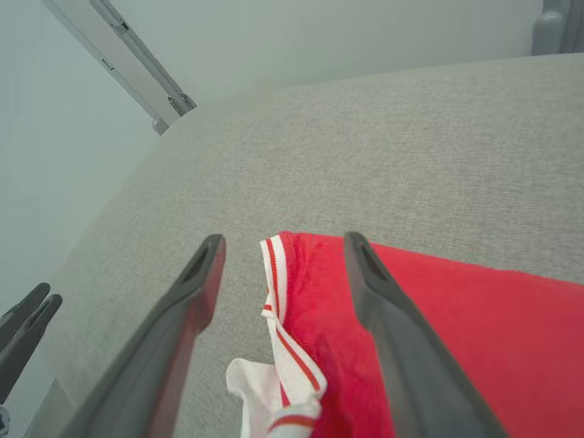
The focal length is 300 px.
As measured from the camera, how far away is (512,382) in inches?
5.88

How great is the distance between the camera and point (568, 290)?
161 millimetres

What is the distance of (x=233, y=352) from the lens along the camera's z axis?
244 mm

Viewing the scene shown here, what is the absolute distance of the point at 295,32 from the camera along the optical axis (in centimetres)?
59.0

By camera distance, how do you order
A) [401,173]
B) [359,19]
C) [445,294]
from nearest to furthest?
[445,294] → [401,173] → [359,19]

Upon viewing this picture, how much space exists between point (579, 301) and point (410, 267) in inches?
3.33

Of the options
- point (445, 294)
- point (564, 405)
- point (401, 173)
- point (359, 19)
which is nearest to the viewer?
point (564, 405)

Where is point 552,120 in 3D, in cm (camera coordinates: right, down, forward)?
(18.9, -7.2, 22.3)

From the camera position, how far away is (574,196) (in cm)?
18.7

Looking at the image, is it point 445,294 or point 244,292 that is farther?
point 244,292

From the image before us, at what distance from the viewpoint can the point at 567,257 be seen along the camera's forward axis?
0.171 m

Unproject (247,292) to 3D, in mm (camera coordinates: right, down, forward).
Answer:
(-40, 67, 270)

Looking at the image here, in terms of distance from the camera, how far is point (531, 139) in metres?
0.223

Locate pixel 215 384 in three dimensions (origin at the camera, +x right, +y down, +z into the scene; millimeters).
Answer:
(-62, 133, 236)

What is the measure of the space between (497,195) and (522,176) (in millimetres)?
21

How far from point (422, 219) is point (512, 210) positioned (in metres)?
0.055

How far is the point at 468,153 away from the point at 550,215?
0.249 feet

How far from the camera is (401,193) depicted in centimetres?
24.8

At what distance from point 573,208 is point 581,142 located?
0.185 ft

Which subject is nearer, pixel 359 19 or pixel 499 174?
pixel 499 174

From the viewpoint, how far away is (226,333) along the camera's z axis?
0.259m

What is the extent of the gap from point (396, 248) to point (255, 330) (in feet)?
0.422
